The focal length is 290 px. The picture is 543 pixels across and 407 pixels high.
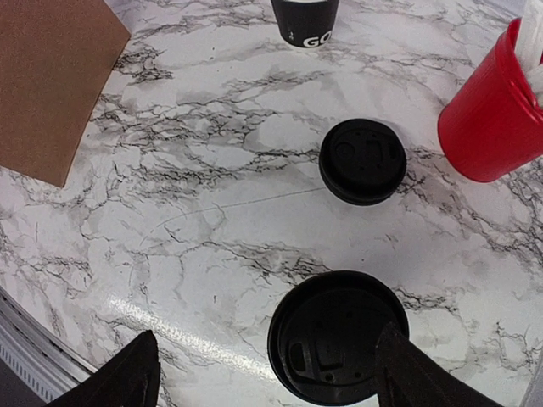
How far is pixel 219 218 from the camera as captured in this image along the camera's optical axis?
0.983 ft

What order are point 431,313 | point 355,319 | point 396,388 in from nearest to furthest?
point 396,388
point 355,319
point 431,313

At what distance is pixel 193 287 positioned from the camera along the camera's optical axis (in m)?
0.288

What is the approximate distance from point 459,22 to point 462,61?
0.085 metres

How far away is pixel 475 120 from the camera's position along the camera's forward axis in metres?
0.210

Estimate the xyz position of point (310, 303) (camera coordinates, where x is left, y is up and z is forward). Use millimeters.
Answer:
(-26, -57, 155)

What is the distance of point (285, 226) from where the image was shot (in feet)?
0.946

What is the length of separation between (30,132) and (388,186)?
0.405m

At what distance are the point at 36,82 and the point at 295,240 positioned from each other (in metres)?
0.354

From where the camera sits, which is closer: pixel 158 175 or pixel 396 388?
pixel 396 388

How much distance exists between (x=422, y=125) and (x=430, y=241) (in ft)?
0.421

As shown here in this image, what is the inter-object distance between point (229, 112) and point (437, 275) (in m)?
0.287

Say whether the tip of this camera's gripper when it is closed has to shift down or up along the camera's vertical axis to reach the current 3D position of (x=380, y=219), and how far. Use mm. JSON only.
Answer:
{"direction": "up", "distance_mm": 34}

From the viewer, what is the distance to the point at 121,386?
0.210 ft

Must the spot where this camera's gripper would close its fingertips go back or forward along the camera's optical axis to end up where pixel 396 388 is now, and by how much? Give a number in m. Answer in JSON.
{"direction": "back", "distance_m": 0.017}

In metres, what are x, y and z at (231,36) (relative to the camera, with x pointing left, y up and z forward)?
(0.045, 0.220, 0.350)

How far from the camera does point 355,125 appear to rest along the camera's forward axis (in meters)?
0.274

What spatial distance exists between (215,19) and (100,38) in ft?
0.554

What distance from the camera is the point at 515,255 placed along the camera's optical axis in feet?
0.799

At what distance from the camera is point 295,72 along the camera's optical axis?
0.324 meters

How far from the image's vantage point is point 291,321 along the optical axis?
0.153 m

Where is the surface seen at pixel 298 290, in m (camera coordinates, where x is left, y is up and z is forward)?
(-0.020, -0.053, 0.167)

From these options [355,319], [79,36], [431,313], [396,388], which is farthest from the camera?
[79,36]

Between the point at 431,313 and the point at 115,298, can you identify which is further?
the point at 115,298

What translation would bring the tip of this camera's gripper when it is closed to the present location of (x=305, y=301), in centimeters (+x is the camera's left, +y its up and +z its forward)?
(-2.2, -0.4, 6.2)

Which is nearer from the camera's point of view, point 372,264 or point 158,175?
point 372,264

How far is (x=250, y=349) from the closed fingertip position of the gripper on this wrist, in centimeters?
19.9
